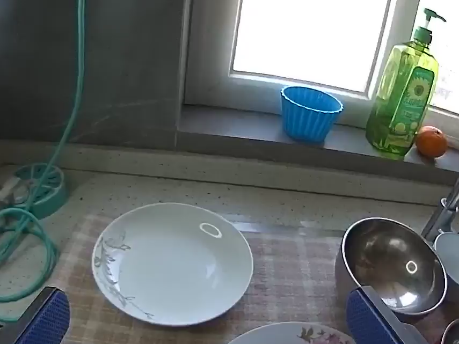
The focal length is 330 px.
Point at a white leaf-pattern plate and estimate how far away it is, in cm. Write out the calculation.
Location: (174, 265)
Edges: (92, 264), (252, 264)
Size in pixels = 252 - 92 = 160 px
Actual size ≈ 17.9 cm
Distance from the camera = focal length × actual size / size in pixels = 330 × 17.9 / 160 = 36.9 cm
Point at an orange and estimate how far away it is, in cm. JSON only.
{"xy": [430, 142], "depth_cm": 54.7}
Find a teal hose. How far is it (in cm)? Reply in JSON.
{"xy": [16, 221], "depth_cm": 43.8}
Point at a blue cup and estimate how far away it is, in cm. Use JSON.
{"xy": [311, 110], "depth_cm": 49.5}
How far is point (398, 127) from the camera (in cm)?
51.4
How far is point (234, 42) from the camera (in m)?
0.556
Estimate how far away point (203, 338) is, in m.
0.313
